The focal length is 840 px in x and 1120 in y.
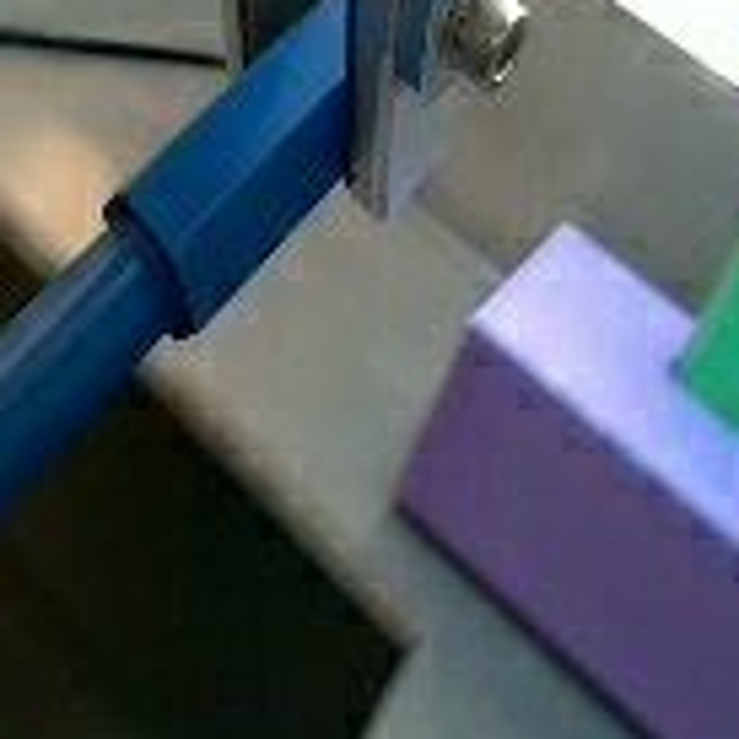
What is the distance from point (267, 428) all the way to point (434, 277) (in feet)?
0.744

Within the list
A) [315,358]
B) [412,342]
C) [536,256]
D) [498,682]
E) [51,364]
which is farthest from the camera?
[412,342]

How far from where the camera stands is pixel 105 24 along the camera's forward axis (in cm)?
43.1

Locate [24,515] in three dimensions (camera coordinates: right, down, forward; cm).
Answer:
(-6.6, 2.1, 15.7)

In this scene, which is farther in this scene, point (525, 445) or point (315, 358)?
point (315, 358)

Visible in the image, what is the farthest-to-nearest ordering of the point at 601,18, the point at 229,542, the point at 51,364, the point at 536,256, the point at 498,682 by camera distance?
the point at 601,18
the point at 536,256
the point at 498,682
the point at 229,542
the point at 51,364

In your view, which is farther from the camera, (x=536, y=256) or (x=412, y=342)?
(x=412, y=342)

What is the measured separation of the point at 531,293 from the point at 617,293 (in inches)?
3.98

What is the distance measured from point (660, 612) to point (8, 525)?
176 mm

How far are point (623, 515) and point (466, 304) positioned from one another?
23.0 cm

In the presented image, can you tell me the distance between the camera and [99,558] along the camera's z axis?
0.500 ft

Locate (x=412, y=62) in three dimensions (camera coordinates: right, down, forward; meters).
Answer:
(0.006, -0.033, 0.118)

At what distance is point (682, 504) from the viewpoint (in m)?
0.240

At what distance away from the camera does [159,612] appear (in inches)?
5.89

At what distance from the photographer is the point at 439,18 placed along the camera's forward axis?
0.115m

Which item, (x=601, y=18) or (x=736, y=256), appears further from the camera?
(x=601, y=18)

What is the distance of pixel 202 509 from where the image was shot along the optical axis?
14.4 cm

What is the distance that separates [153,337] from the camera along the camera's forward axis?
0.411 feet

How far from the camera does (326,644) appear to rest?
0.459 ft

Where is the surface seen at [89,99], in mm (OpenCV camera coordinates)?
(-131, -94, 376)

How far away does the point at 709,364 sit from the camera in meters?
0.326

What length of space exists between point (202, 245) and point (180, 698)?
64 millimetres
